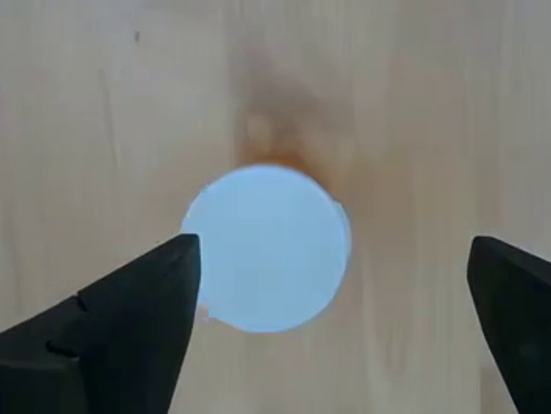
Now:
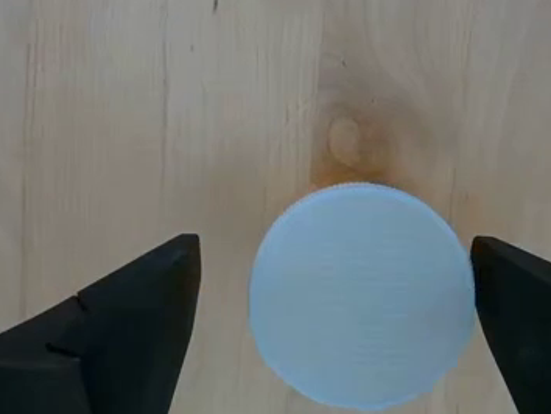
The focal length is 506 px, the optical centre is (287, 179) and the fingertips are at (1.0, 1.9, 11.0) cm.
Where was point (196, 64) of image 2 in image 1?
[129, 86]
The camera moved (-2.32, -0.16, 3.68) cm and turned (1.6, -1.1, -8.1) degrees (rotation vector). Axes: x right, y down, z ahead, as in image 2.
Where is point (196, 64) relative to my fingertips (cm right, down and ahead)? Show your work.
Match in image 1: (129, 86)
Lens distortion: small
Without the rotation = (129, 86) rotated by (-1.6, 1.1, 8.1) degrees = (154, 81)
Shift in x = 154 - 196 = -42 px
Pixels from centre = 154 - 287 = -133 px
Depth = (focal length * move right - pixels from centre * move ahead) / shift = (506 * (-2.32) - (-133) * 3.68) / (-42) = (-1173.92 - (-489.44)) / (-42) = -684.48 / (-42) = 16.3 cm
Right of the camera = (x - centre x) * depth / focal length = (196 - 287) * 16.3 / 506 = -2.9 cm
Down from the camera = (y - centre y) * depth / focal length = (64 - 179) * 16.3 / 506 = -3.7 cm
From the fingertips = (right, down, depth) - fingertips = (-2.9, -3.7, 16.3) - (1.0, 1.9, 11.0) = (-3.9, -5.6, 5.3) cm
Between the fingers? no
